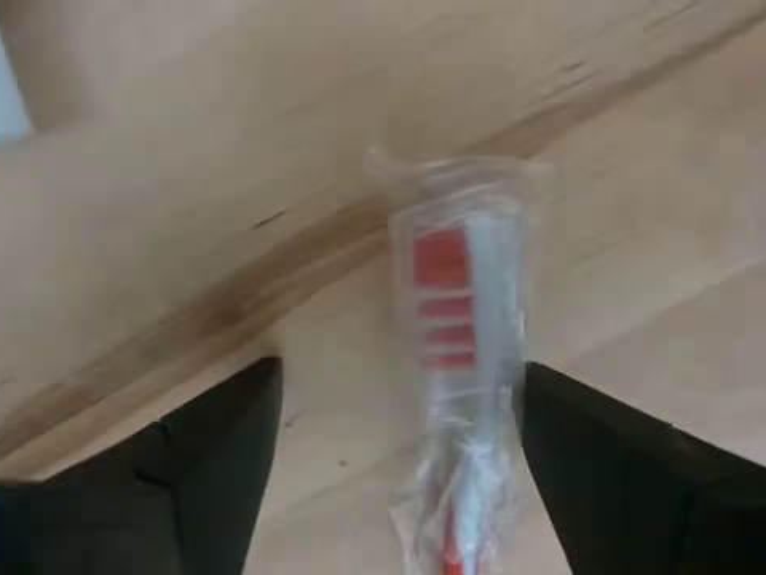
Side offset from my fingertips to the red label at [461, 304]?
Right: 0.010 metres.
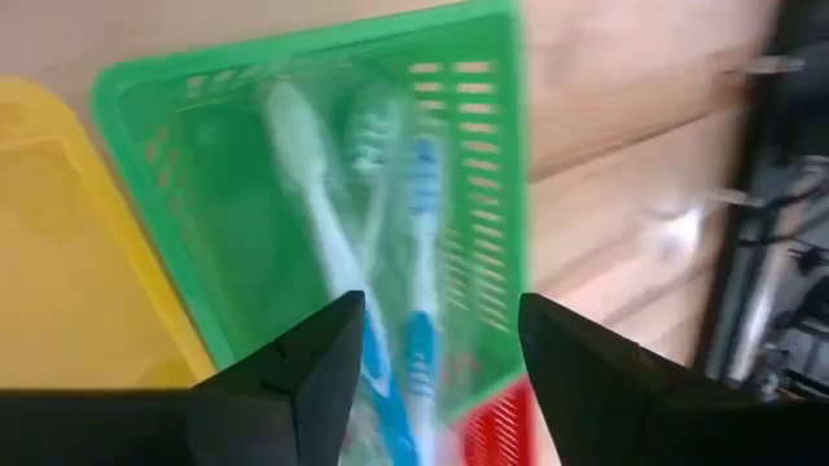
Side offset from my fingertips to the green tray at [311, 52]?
Left: 0.034 metres.
